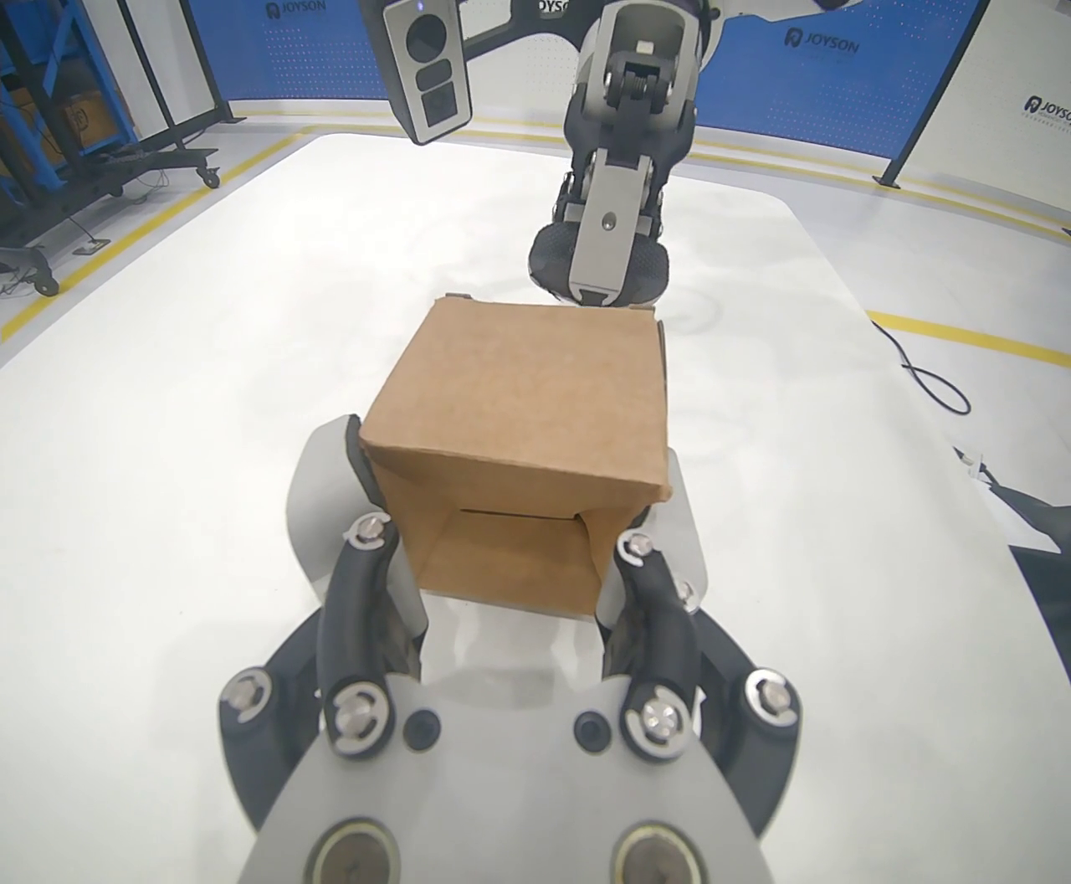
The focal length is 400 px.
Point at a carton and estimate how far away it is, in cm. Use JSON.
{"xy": [527, 393], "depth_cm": 11.0}
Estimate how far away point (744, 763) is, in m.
0.061
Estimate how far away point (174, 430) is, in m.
0.202
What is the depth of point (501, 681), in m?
0.143
